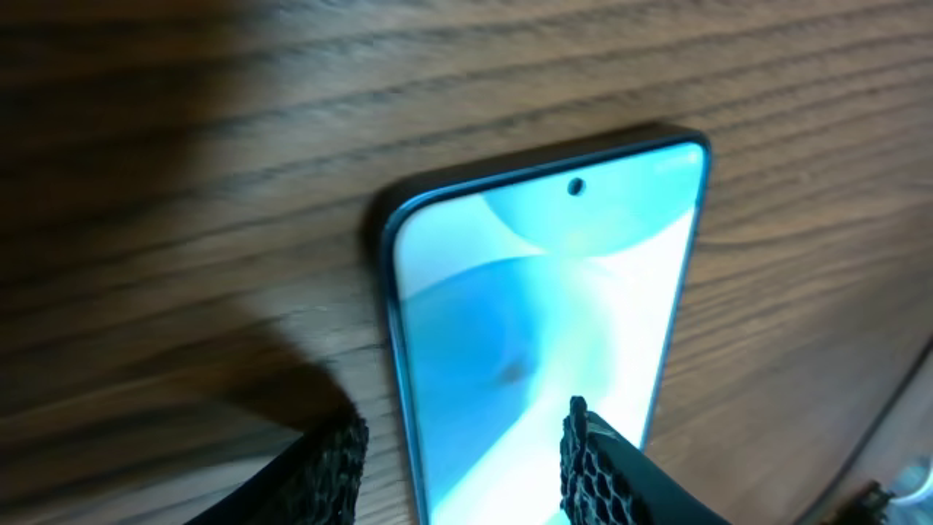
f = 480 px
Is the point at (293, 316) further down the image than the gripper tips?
no

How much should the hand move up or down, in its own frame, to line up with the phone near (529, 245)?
up: 0.036 m

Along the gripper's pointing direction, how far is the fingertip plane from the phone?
about 0.010 m

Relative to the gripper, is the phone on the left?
no

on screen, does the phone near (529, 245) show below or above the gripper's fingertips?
above

